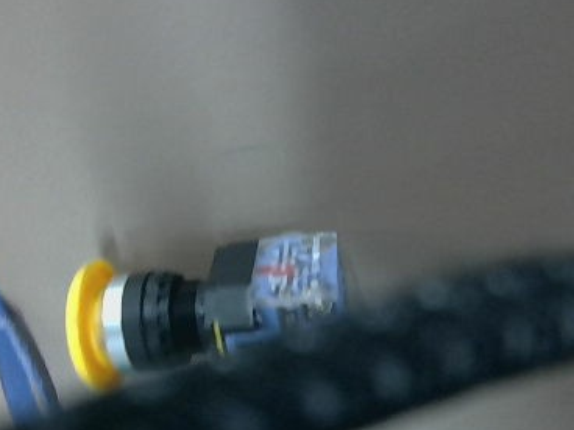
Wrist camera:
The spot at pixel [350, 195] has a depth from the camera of 8.9 inches.
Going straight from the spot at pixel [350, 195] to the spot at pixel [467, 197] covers 1.4 inches.
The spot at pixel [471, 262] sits 8.8 inches from the camera.
